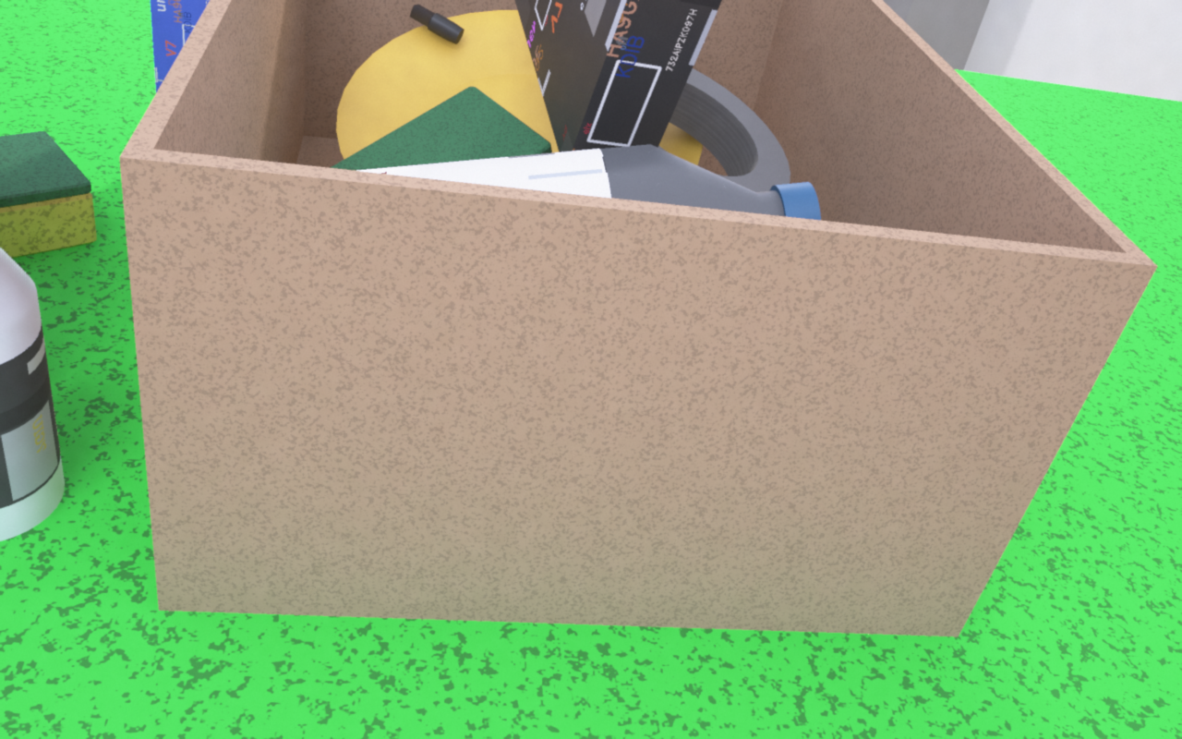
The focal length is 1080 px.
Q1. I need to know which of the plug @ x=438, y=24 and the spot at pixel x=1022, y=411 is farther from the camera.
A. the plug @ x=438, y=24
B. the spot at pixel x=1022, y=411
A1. A

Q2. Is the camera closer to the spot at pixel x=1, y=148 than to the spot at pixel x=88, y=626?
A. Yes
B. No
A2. B

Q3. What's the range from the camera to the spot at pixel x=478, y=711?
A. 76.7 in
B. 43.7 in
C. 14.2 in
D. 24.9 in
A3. C

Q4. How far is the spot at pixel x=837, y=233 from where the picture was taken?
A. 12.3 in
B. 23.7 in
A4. A

